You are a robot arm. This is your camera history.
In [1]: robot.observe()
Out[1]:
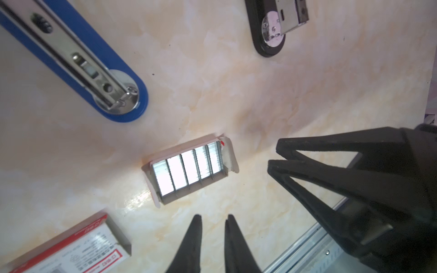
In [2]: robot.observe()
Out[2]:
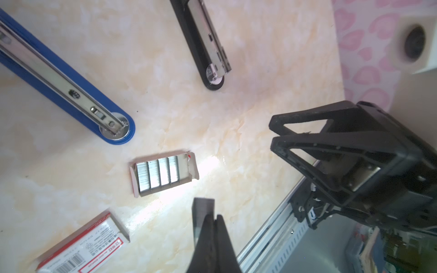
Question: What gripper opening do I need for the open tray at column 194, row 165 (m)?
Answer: 0.046 m

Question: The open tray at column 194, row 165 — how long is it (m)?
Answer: 0.086 m

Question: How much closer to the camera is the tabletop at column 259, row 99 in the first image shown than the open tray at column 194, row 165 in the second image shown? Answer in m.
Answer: 0.057 m

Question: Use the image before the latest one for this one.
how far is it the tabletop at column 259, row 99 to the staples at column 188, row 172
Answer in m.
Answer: 0.106 m

